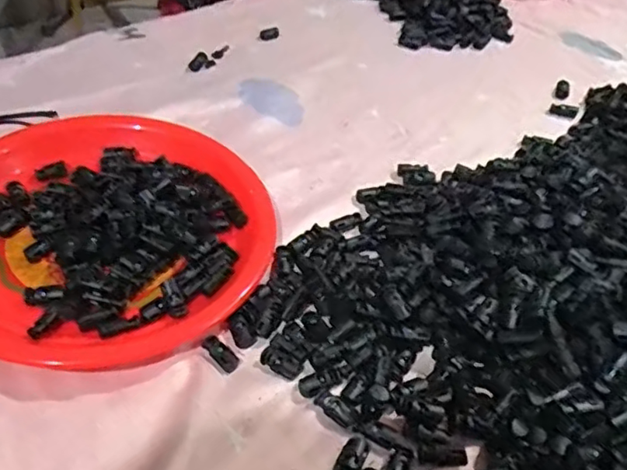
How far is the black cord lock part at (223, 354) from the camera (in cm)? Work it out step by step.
Edge pixels: (206, 337), (236, 369)
Actual span ≈ 2.9 cm
Apparent span = √((236 - 206)² + (369 - 337)²) = 44 px
Focal length ≈ 580 px
Depth = focal length × actual span / apparent span = 580 × 2.9 / 44 = 38.2 cm
